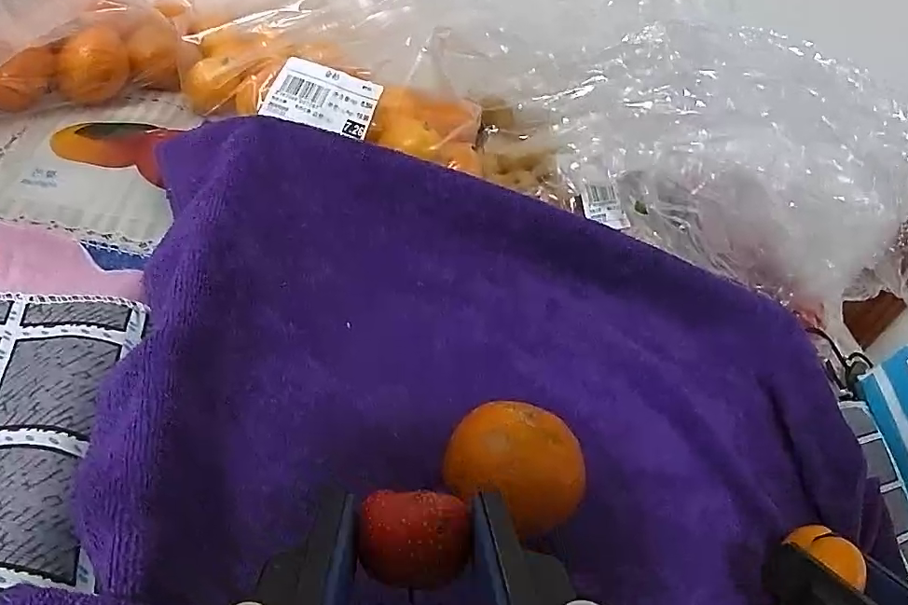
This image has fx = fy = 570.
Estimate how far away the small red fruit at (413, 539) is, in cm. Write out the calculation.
Physical size ≈ 2.0 cm
Opposite edges: (412, 588), (415, 491)
Apparent size = √((415 − 412)² + (588 − 491)²) = 97 px
Distance from the camera = focal length × physical size / apparent size = 570 × 2.0 / 97 = 11.8 cm
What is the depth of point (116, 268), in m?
0.177
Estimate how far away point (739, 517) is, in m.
0.214
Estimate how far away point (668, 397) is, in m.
0.243
